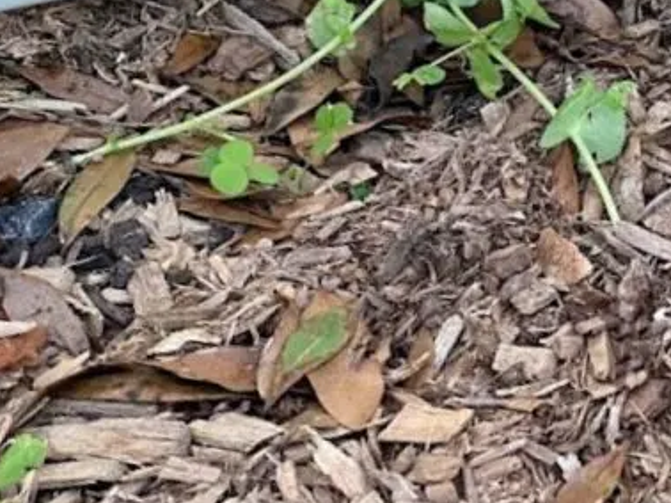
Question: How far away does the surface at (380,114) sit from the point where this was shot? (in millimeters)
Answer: About 870 millimeters from the camera.

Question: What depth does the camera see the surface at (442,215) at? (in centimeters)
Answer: That's 82.0 centimeters.

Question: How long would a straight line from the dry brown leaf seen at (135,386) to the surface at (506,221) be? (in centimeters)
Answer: Roughly 13.5 centimeters in a straight line.

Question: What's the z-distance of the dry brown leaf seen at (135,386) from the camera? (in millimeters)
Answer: Looks like 767 millimeters.

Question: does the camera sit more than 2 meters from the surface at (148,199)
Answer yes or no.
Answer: No

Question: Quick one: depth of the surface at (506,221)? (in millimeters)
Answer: Estimated at 818 millimeters.

